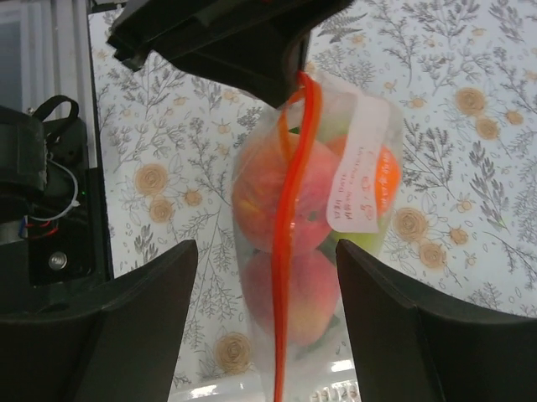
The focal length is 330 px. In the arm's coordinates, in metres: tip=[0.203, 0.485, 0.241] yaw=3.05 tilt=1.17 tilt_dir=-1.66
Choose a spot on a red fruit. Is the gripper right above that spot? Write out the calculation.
Red fruit: at (314, 293)
Going straight down, the gripper lands at: (266, 253)
Offset right in the image ≈ 0.030 m
Offset up in the image ≈ -0.017 m
Image right, in the arm's axes = (cos(yaw), sin(yaw)) = (cos(3.05), sin(3.05)) = (-0.996, 0.091)
Image up, in the arm's axes = (-sin(yaw), cos(yaw)) = (-0.091, -0.996)
Move = offset right × image right + offset up × image up = 0.030 × (-0.996, 0.091) + (-0.017) × (-0.091, -0.996) = (-0.028, 0.020) m
Target = tip + move = (0.203, 0.485) + (-0.028, 0.020) = (0.175, 0.505) m
Distance to move = √((-0.028)² + 0.020²) = 0.034 m
Lined up (within 0.02 m)? 0.034 ≥ 0.02, so no
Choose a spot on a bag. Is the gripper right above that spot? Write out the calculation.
Bag: at (317, 169)
Going straight down, the gripper lands at: (266, 253)
Offset right in the image ≈ 0.029 m
Offset up in the image ≈ 0.050 m
Image right, in the arm's axes = (cos(yaw), sin(yaw)) = (cos(3.05), sin(3.05)) = (-0.996, 0.091)
Image up, in the arm's axes = (-sin(yaw), cos(yaw)) = (-0.091, -0.996)
Move = offset right × image right + offset up × image up = 0.029 × (-0.996, 0.091) + 0.050 × (-0.091, -0.996) = (-0.033, -0.047) m
Target = tip + move = (0.203, 0.485) + (-0.033, -0.047) = (0.170, 0.438) m
Distance to move = √((-0.033)² + (-0.047)²) = 0.057 m
Lined up (within 0.02 m)? 0.057 ≥ 0.02, so no
